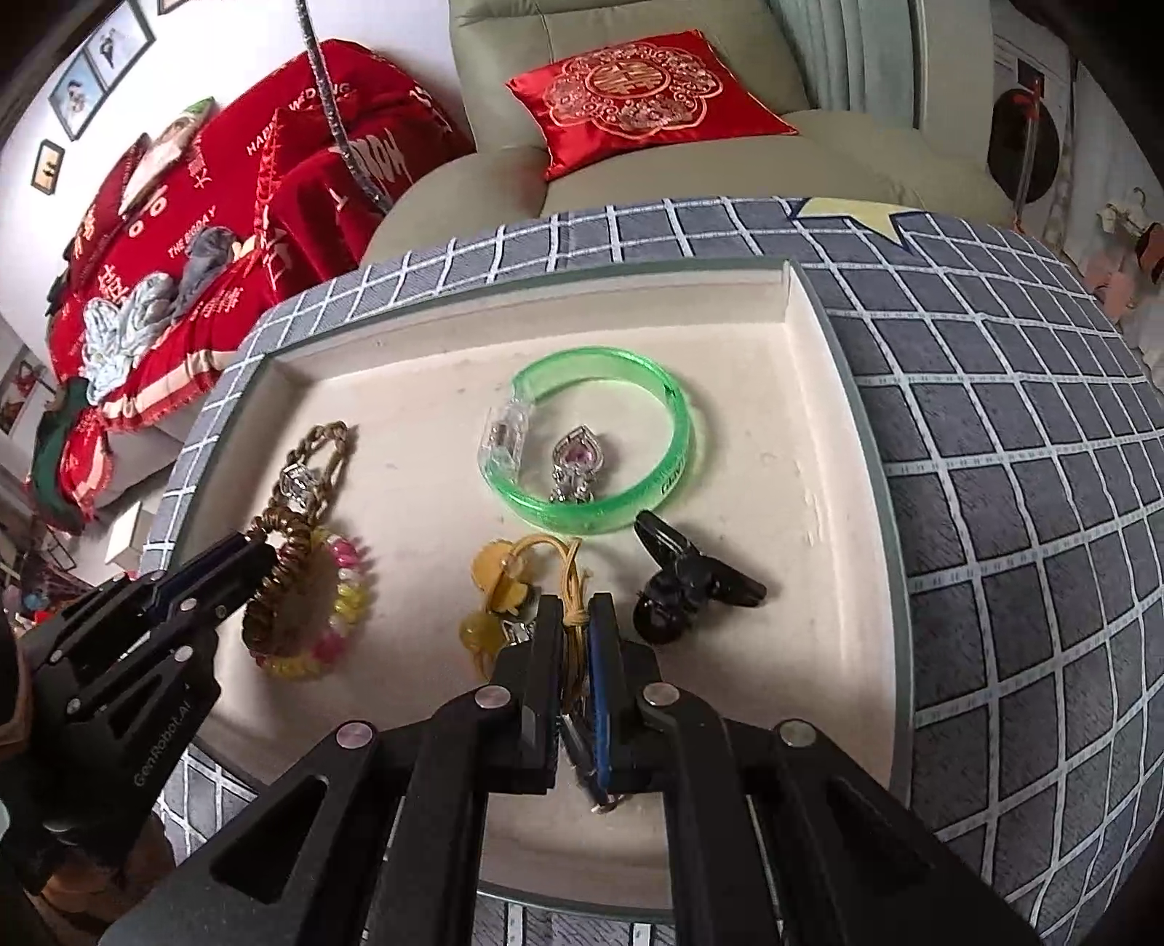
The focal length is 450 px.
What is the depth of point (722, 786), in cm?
5.4
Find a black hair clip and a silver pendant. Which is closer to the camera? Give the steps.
Black hair clip: at (684, 578), depth ≈ 11.4 cm
Silver pendant: at (577, 458), depth ≈ 15.3 cm
Comparison: 11.4 < 15.3
Closer to the camera: black hair clip
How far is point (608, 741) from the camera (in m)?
0.070
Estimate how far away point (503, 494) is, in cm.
14.7
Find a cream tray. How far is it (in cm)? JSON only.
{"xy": [822, 466], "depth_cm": 13.7}
